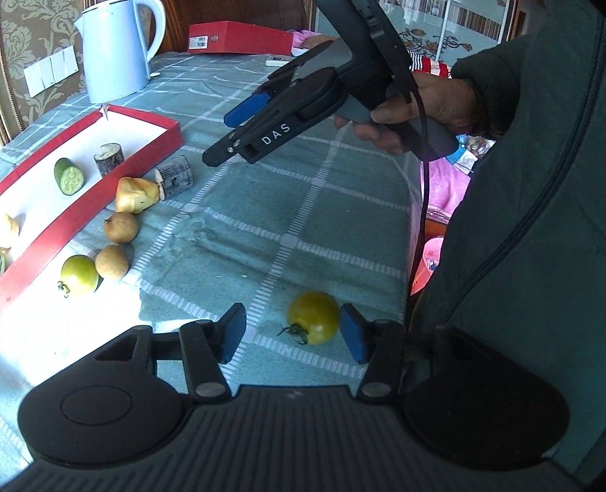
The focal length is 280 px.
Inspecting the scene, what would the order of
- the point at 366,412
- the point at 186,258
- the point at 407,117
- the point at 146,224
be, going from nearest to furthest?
1. the point at 366,412
2. the point at 407,117
3. the point at 186,258
4. the point at 146,224

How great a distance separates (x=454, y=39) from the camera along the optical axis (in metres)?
2.226

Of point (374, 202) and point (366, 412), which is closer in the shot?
point (366, 412)

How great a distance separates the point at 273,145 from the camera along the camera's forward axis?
7.28 inches

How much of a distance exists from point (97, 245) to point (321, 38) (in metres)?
1.724

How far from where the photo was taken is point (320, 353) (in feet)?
0.571

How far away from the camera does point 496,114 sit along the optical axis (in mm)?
179

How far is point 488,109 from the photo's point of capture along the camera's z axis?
0.593ft

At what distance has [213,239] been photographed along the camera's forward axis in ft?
0.752

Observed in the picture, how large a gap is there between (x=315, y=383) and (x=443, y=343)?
107 millimetres

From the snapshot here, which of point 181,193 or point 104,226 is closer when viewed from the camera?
point 104,226

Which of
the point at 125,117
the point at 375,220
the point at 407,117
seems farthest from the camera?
the point at 125,117

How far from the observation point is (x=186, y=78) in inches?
20.87

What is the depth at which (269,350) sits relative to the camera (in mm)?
173

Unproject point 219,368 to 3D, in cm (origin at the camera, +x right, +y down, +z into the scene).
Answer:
(-2.1, 3.6, 7.2)

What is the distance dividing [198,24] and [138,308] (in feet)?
2.693

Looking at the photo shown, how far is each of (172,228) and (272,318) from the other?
0.396 ft

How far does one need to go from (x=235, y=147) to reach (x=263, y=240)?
8.2 centimetres

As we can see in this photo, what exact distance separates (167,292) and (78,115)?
1.661ft

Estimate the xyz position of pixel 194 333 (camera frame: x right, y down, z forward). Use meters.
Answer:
(-0.035, 0.033, 0.092)

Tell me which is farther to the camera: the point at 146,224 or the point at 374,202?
the point at 374,202

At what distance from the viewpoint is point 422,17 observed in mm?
2219

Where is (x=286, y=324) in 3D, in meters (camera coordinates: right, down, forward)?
(-0.005, 0.058, 0.186)
